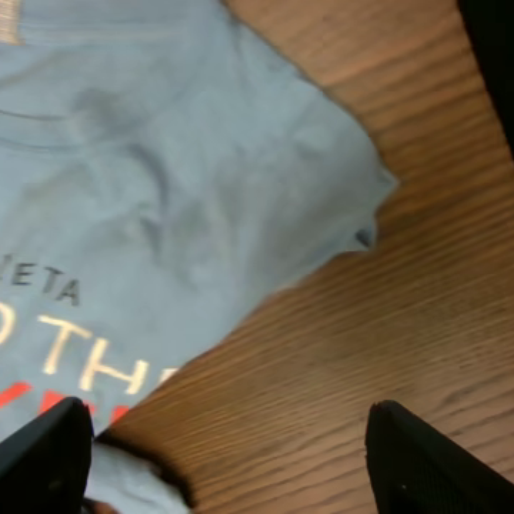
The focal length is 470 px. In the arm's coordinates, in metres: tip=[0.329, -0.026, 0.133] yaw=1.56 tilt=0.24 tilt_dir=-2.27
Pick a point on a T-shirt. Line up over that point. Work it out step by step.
T-shirt: pixel (86, 172)
Spot straight below the gripper: (283, 248)
Error right in the picture: about -0.104 m
Error up in the picture: about 0.035 m
Picture right, in the arm's axes = (cos(yaw), sin(yaw)) = (cos(1.56), sin(1.56)) = (0.011, 1.000)
Picture up, in the arm's axes = (-sin(yaw), cos(yaw)) = (-1.000, 0.011)
Move = error right * picture right + error up * picture up = -0.104 * (0.011, 1.000) + 0.035 * (-1.000, 0.011) = (-0.036, -0.104) m
New position = tip + move = (0.329, -0.026) + (-0.036, -0.104) = (0.293, -0.130) m
Distance to move = sqrt((-0.036)^2 + (-0.104)^2) = 0.110 m
Lined up before the move (within 0.02 m)? 0.110 >= 0.02, so no
